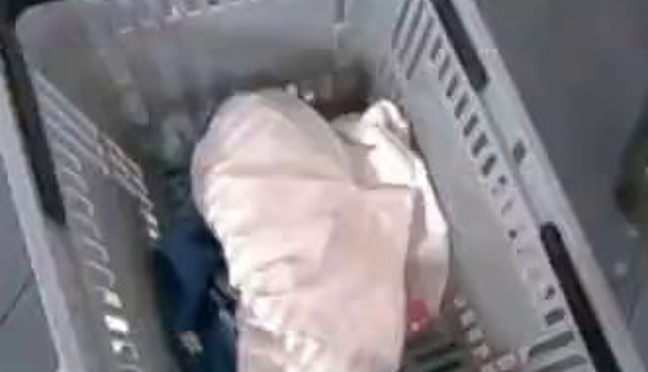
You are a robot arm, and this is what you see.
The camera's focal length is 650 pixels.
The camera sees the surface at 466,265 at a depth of 543 mm.
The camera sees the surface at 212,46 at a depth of 580 mm.
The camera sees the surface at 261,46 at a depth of 594 mm.
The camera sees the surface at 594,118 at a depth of 706 mm.
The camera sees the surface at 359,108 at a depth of 680 mm.
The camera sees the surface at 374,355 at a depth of 485 mm.
